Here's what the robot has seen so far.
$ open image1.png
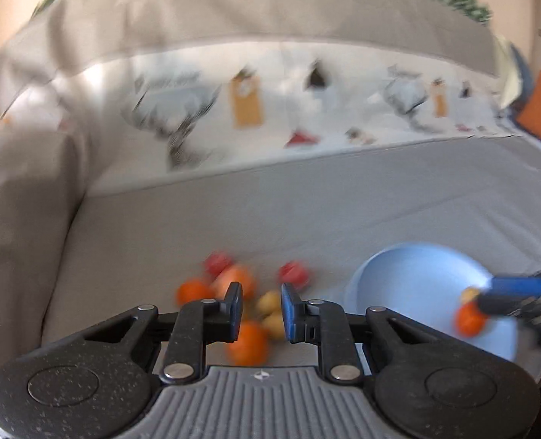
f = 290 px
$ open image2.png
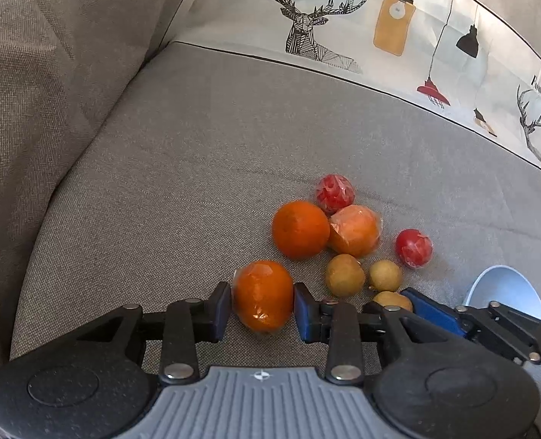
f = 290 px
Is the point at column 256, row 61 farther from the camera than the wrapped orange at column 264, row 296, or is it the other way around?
the point at column 256, row 61
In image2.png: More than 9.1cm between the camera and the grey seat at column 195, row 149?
yes
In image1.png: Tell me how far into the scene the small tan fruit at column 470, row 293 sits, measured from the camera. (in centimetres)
24.9cm
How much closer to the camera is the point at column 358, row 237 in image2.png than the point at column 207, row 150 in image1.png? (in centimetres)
34.7cm
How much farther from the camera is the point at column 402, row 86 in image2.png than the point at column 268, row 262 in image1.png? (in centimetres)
6.8cm
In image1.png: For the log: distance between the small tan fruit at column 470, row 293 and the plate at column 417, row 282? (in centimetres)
6.7cm
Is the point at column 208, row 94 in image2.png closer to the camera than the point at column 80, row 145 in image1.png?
yes
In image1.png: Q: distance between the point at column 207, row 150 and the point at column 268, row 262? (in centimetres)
30.0cm
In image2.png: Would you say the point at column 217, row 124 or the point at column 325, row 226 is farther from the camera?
the point at column 217, row 124
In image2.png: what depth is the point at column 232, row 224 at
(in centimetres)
19.9cm
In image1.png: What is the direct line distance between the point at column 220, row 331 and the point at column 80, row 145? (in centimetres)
39.2cm
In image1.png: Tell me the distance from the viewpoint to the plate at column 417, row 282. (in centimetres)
29.0cm
